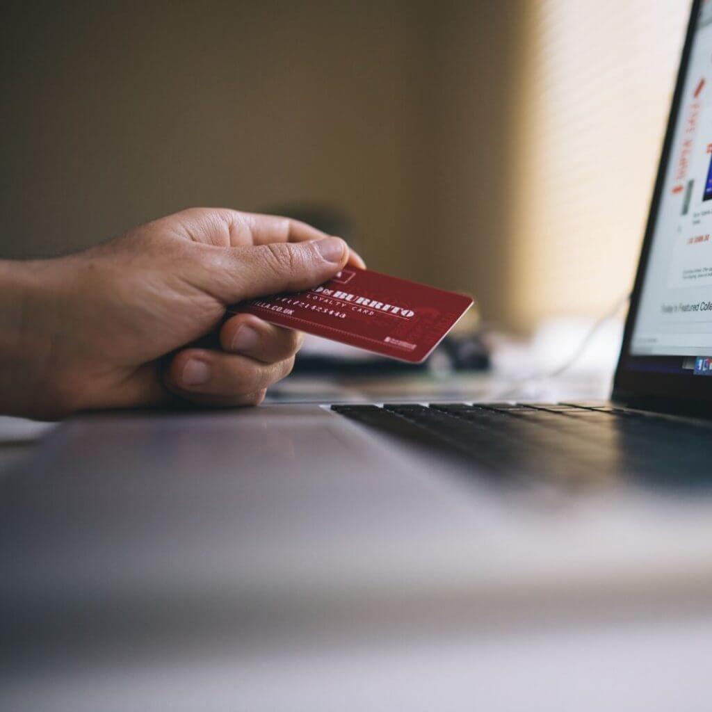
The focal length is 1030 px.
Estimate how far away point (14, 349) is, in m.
0.322
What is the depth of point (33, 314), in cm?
31.8
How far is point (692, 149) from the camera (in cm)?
34.1
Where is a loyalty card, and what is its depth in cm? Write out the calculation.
Position in the image: (366, 313)
Edge pixels: (232, 306), (458, 317)
Size in the image = sqrt((458 - 232)**2 + (317 - 306)**2) = 226 px
Real size ~ 7.2 cm
Distance from the camera = focal length * real size / size in the image = 1030 * 7.2 / 226 = 32.8 cm
